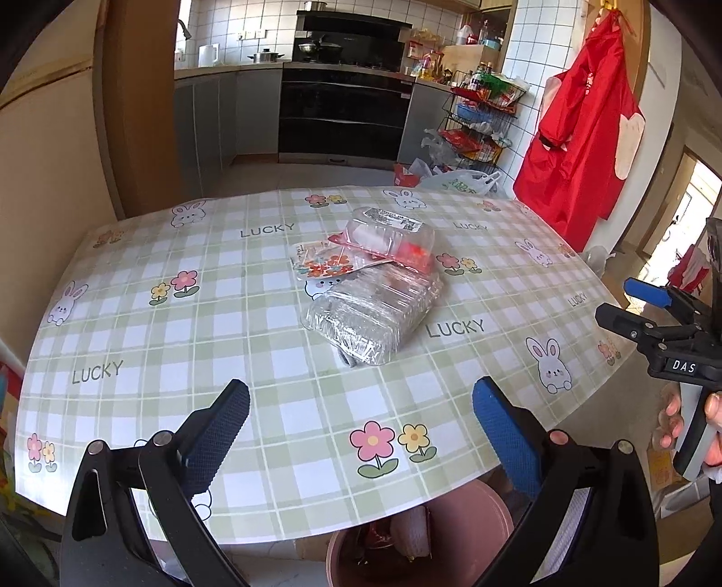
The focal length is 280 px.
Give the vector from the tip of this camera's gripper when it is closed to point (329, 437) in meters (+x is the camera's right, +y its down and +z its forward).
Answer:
(-0.027, 0.092, 0.102)

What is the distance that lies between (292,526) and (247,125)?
2.159m

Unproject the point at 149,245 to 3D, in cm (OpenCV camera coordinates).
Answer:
(-36.2, -9.4, 37.3)

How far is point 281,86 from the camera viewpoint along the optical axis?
141.8cm

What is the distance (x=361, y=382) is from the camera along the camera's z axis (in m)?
0.277

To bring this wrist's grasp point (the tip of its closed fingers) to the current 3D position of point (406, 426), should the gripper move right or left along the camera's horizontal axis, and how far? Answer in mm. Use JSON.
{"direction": "right", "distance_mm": 46}

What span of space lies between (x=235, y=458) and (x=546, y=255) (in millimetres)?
696

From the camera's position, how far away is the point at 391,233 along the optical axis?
1.166 ft

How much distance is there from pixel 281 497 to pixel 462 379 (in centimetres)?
22.7

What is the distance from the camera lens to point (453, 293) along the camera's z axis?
392 millimetres

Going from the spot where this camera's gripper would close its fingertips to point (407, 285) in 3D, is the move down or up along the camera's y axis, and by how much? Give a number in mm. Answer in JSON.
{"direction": "up", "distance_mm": 53}

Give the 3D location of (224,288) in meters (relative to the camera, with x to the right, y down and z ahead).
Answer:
(-0.177, -0.015, 0.335)

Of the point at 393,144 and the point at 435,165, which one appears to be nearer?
the point at 435,165

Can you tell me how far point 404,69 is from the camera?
1.702m

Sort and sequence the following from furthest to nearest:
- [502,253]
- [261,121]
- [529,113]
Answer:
[261,121], [529,113], [502,253]

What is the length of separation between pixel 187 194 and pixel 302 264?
106.7 centimetres

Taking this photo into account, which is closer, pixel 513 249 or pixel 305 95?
pixel 513 249

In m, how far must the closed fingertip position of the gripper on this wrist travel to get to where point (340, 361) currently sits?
0.165

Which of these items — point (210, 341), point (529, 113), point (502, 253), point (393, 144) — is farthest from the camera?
point (393, 144)

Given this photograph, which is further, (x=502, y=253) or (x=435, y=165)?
(x=435, y=165)

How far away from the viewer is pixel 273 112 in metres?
1.560

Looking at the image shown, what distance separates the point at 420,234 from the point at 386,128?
5.975 ft

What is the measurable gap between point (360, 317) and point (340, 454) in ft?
0.452

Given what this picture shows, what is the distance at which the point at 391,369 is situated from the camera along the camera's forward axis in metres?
0.292

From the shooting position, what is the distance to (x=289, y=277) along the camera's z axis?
1.200 feet

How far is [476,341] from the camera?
0.336 m

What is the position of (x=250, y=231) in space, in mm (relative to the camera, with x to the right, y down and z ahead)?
(-180, -114, 427)
